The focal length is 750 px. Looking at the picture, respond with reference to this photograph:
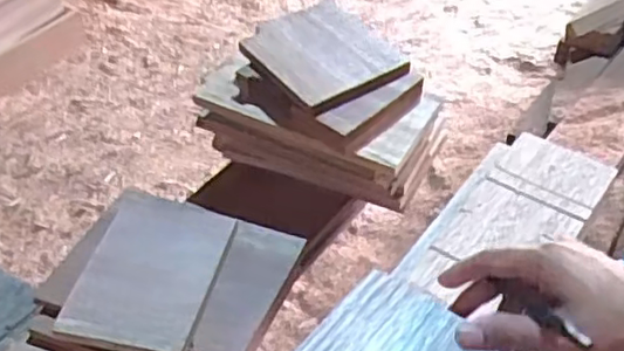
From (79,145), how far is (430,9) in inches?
43.15

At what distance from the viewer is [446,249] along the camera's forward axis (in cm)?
65.6

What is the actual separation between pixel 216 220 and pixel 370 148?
15.0 centimetres

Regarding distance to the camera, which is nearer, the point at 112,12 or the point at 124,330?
the point at 124,330

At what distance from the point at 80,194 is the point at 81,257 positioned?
1156mm

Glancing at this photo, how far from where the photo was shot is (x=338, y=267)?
1.593m

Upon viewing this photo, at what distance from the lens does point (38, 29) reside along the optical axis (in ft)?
6.415

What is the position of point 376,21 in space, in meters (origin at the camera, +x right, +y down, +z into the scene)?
(0.201, -0.478, 2.299)

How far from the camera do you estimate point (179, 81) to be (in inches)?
80.09

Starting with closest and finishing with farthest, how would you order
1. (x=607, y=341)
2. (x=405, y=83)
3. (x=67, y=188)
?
(x=607, y=341), (x=405, y=83), (x=67, y=188)

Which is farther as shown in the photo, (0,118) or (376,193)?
(0,118)

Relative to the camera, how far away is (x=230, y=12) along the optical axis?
7.494 ft

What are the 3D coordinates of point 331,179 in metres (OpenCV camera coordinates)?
(0.019, 0.004, 0.694)

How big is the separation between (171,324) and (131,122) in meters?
1.412

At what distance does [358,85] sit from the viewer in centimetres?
63.4

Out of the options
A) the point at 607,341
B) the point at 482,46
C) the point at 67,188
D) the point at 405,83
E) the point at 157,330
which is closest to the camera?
the point at 607,341

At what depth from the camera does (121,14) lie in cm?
217.5

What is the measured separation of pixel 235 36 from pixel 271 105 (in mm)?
1584

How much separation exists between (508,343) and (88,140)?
1.530 meters

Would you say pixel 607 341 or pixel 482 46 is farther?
pixel 482 46

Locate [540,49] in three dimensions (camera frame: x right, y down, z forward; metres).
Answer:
(0.658, -0.364, 2.089)

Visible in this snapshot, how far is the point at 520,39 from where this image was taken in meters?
2.118

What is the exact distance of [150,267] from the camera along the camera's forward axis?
618 mm
